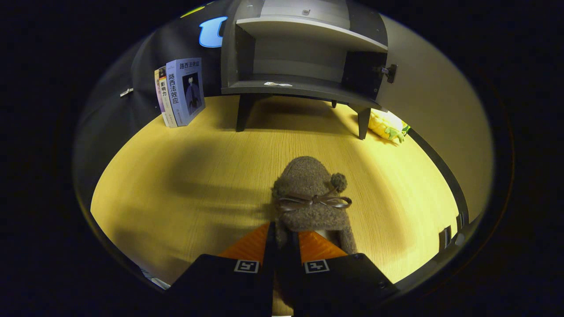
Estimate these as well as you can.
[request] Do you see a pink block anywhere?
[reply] No.
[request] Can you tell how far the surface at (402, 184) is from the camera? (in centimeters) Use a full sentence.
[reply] The surface at (402, 184) has a depth from the camera of 22.8 cm.
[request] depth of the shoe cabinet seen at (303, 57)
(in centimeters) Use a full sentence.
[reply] From the viewpoint of this photo, the shoe cabinet seen at (303, 57) is 40.6 cm away.
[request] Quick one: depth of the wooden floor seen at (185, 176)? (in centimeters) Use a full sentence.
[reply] The image puts the wooden floor seen at (185, 176) at a depth of 22.0 cm.
